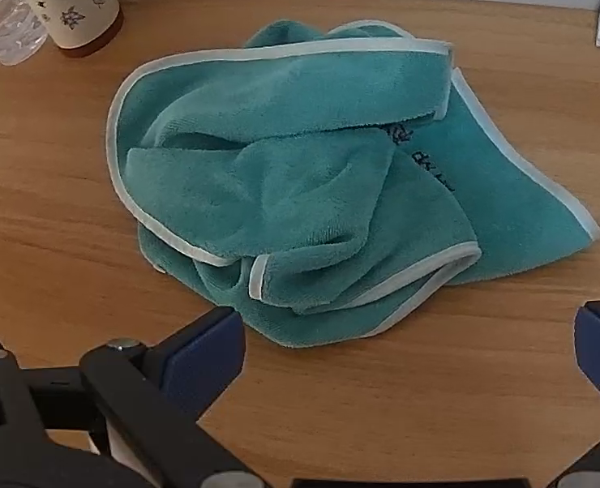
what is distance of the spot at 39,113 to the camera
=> 463 millimeters
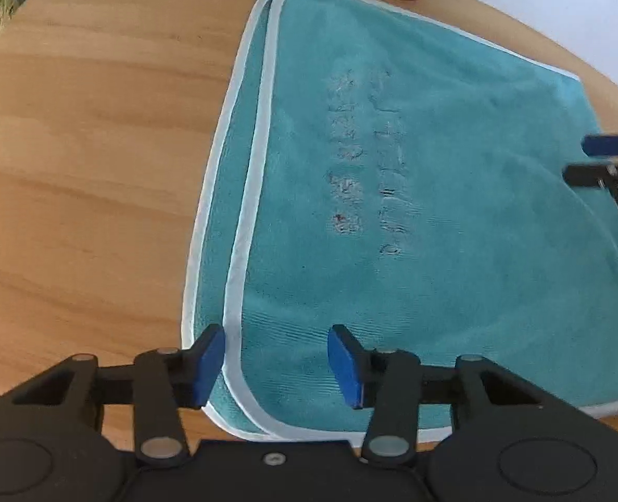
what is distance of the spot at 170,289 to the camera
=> 180 millimeters
